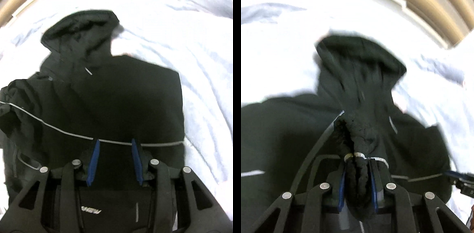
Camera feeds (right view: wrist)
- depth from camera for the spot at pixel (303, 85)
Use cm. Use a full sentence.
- Measured from the camera, the spot at pixel (303, 85) is 26.0 centimetres away.
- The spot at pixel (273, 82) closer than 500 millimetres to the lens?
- Yes
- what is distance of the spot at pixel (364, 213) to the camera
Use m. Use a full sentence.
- Looking through the camera, the spot at pixel (364, 213) is about 0.090 metres away.
